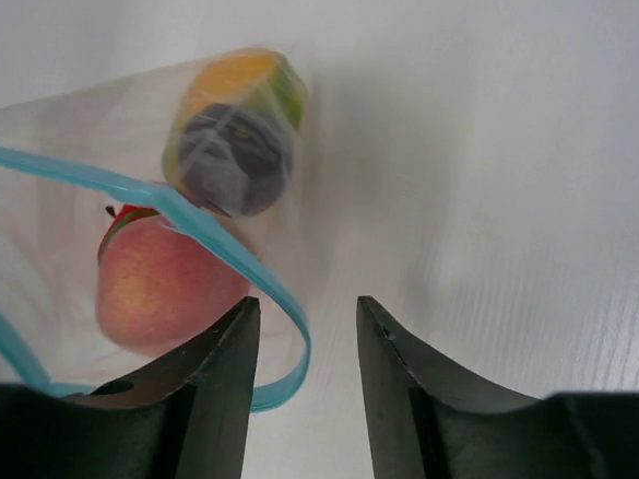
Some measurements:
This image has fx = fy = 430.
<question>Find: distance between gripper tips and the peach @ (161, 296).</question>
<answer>approximately 73 mm</answer>
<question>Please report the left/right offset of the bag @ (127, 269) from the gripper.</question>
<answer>left by 79 mm</answer>
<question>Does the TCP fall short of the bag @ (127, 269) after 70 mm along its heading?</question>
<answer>no</answer>
